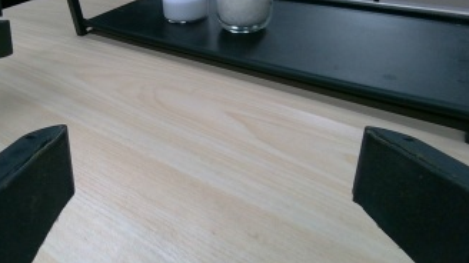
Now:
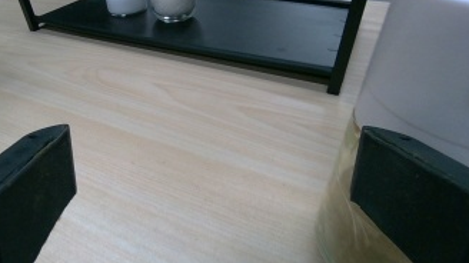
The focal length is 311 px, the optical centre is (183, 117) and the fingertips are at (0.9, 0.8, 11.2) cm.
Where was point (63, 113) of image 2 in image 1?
[117, 146]
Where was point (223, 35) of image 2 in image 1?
[308, 52]
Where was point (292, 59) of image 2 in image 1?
[408, 91]
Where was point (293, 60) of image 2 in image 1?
[411, 94]
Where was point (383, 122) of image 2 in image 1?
out of view
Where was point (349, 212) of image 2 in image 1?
out of view
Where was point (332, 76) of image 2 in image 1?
out of view
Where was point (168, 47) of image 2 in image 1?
[238, 65]
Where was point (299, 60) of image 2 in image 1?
[419, 94]
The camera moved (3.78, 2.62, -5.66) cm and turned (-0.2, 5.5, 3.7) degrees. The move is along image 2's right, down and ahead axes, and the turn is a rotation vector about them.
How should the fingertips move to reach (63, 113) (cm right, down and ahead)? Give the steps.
In image 1: (117, 146)
Lens distortion: small
Corrected for the turn = (117, 146) rotated by (0.2, -5.5, -3.7) degrees = (87, 151)
Disparity in y = 151 - 113 = 38 px
Pixels from centre = 151 - 117 = 34 px
Depth = (focal length * move down - pixels from centre * move ahead) / disparity = (311 * 2.62 - 34 * (-5.66)) / 38 = (814.82 - (-192.44)) / 38 = 1007.26 / 38 = 26.5 cm
Right of the camera = (x - centre x) * depth / focal length = (63 - 183) * 26.5 / 311 = -10.2 cm
Down from the camera = (y - centre y) * depth / focal length = (113 - 117) * 26.5 / 311 = -0.3 cm
From the fingertips = (right, down, depth) - fingertips = (-10.2, -0.3, 26.5) - (0.9, 0.8, 11.2) = (-11.1, -1.1, 15.3) cm
If I closed now, would that point be between the fingertips? no
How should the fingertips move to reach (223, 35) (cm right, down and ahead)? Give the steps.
In image 1: (308, 52)
Lens distortion: small
Corrected for the turn = (308, 52) rotated by (0.2, -5.5, -3.7) degrees = (270, 46)
Disparity in x = 270 - 223 = 47 px
Pixels from centre = 270 - 183 = 87 px
Depth = (focal length * move right - pixels from centre * move ahead) / disparity = (311 * 3.78 - 87 * (-5.66)) / 47 = (1175.58 - (-492.42)) / 47 = 1668 / 47 = 35.5 cm
Right of the camera = (x - centre x) * depth / focal length = (223 - 183) * 35.5 / 311 = 4.6 cm
Down from the camera = (y - centre y) * depth / focal length = (35 - 117) * 35.5 / 311 = -9.4 cm
From the fingertips = (right, down, depth) - fingertips = (4.6, -9.4, 35.5) - (0.9, 0.8, 11.2) = (3.7, -10.2, 24.3) cm
If I closed now, would that point be between the fingertips? no
